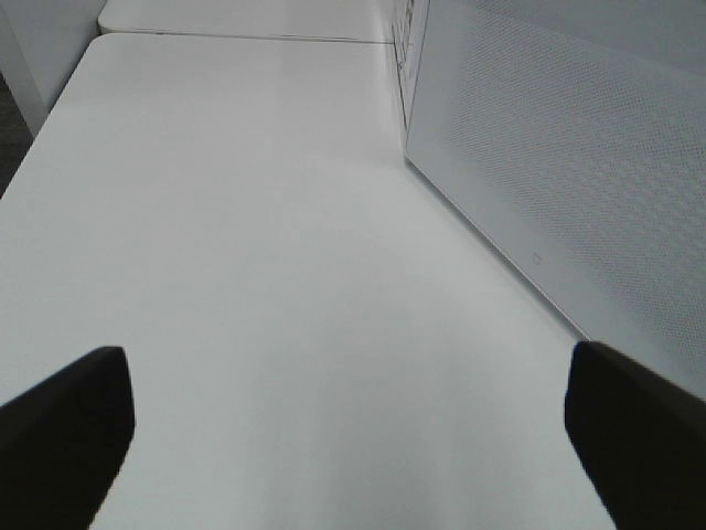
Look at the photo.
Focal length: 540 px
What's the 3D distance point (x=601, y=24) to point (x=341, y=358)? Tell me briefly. About 259 millimetres apart.
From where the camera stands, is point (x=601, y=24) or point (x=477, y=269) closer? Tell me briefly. Point (x=601, y=24) is in front.
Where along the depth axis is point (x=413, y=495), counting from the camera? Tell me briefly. It's roughly 320 millimetres from the lens.
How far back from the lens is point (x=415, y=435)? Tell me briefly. 345 millimetres, roughly.
